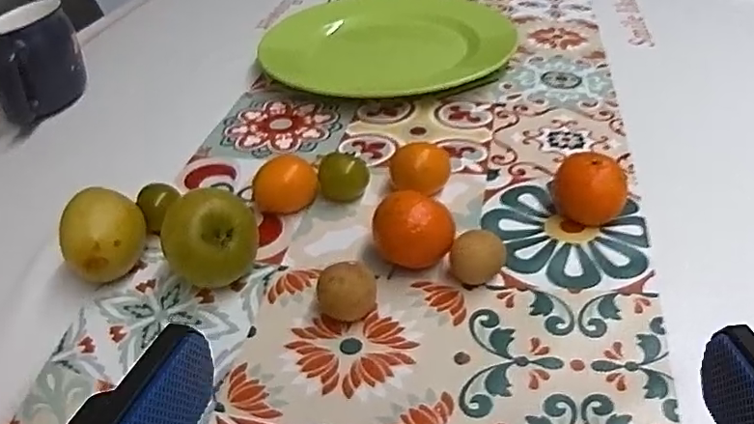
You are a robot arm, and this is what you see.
If the photo is trimmed a little at a time from the bottom, which of the dark blue mug at (33, 46) or the small round brown fruit at (344, 290) gets cut off first?
The small round brown fruit.
If a line-scan sensor read this frame column by column starting from the left edge, which would it capture first, the small round brown fruit at (344, 290) or the dark blue mug at (33, 46)?
The dark blue mug.
If a lidar swept both from the same distance, which of the dark blue mug at (33, 46) or the small round brown fruit at (344, 290) would it hit with more beams?
The dark blue mug.
If you wanted to hide one of these under the other, which would go underneath, the small round brown fruit at (344, 290) or the dark blue mug at (33, 46)?
The small round brown fruit.
Between the small round brown fruit at (344, 290) and the dark blue mug at (33, 46), which would min() with key set to pixel x return, the dark blue mug at (33, 46) or the small round brown fruit at (344, 290)?
The dark blue mug.
If the robot must leave behind whichever item appears nearer the bottom of the photo, which of the small round brown fruit at (344, 290) or the dark blue mug at (33, 46) does it take?
The dark blue mug.
